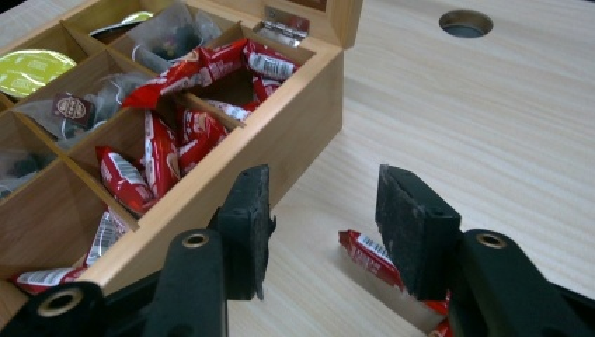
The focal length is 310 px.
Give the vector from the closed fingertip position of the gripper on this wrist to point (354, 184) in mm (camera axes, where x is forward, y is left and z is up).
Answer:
(105, -32, -3)

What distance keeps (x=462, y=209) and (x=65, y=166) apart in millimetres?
238

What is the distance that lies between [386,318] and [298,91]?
13.5 centimetres

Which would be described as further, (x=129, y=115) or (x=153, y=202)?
(x=129, y=115)

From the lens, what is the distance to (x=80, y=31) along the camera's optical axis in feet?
0.767

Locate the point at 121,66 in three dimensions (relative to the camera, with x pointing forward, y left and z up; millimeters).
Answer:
(211, 122, 72)

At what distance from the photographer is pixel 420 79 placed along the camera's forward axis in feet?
0.879

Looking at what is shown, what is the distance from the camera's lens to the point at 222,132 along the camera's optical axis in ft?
0.537

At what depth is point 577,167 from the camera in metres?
0.205

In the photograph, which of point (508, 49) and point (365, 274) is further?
point (508, 49)

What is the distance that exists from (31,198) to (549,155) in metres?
0.323

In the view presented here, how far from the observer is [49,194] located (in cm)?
16.4

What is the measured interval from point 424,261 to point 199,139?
0.418 feet

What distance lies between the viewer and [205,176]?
0.471ft

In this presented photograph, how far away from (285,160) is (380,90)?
0.407 feet

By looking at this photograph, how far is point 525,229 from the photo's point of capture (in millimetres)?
187

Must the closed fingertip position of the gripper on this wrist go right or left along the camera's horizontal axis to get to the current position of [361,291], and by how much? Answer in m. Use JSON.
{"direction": "right", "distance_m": 0.029}

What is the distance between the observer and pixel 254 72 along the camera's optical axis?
20.8 centimetres

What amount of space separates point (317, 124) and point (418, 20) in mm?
200

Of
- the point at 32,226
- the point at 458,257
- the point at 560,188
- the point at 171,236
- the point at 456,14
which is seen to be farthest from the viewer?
the point at 456,14

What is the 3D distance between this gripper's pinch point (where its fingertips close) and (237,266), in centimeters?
4.9

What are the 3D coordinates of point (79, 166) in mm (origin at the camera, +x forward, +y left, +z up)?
(158, 113, 1)

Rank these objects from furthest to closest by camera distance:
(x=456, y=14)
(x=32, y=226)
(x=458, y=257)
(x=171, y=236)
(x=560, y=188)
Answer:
(x=456, y=14) → (x=560, y=188) → (x=32, y=226) → (x=171, y=236) → (x=458, y=257)

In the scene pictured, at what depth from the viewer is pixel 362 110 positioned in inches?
10.06

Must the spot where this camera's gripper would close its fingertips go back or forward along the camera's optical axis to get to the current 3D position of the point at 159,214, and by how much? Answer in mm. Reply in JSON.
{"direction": "forward", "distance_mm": 23}

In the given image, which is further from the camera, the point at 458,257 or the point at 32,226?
the point at 32,226

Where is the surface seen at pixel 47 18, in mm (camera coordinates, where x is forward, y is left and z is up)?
(406, 334, 202)
